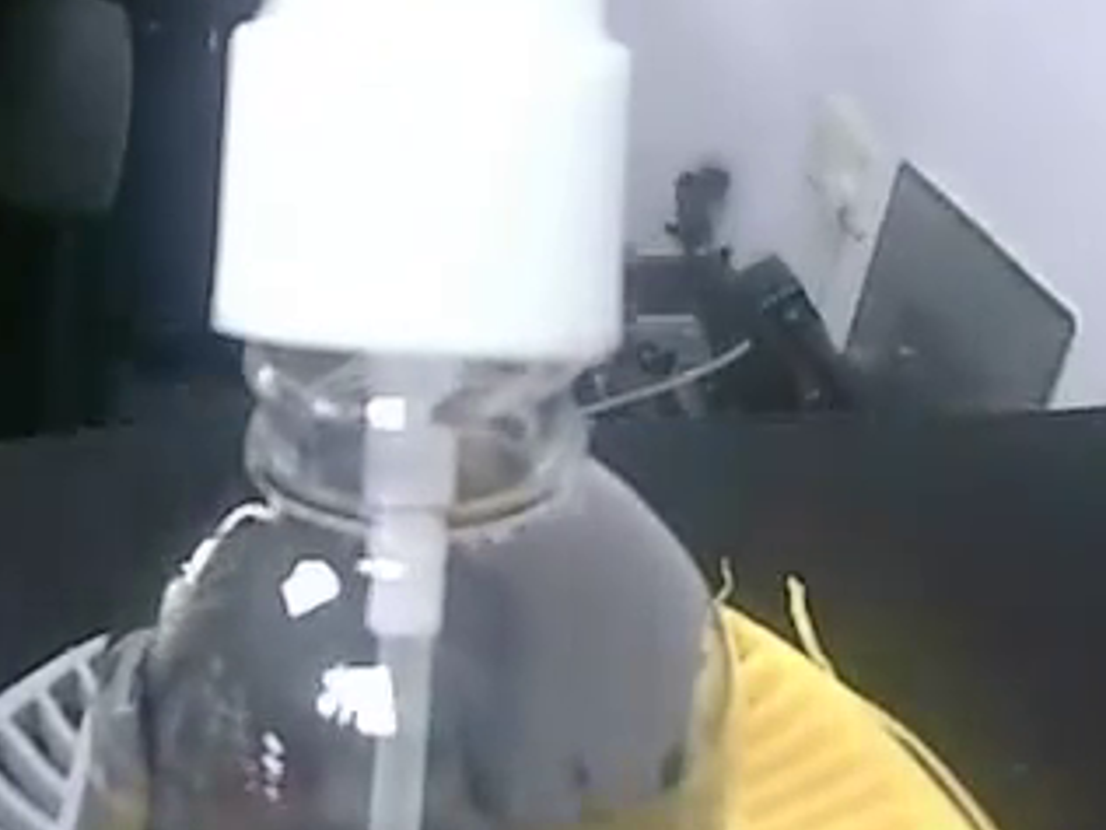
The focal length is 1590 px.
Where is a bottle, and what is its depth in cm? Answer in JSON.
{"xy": [253, 716], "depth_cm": 9.8}
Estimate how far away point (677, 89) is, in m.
1.557
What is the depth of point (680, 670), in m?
0.099
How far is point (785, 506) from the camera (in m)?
0.351
